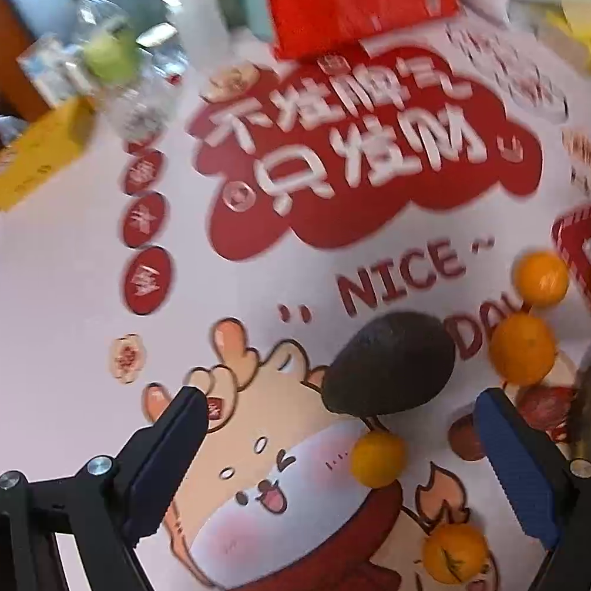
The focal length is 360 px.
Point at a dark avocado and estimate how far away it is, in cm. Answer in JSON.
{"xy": [389, 364], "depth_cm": 18.6}
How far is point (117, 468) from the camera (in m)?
0.067
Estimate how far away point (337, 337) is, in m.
0.241
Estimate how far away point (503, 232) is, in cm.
25.9
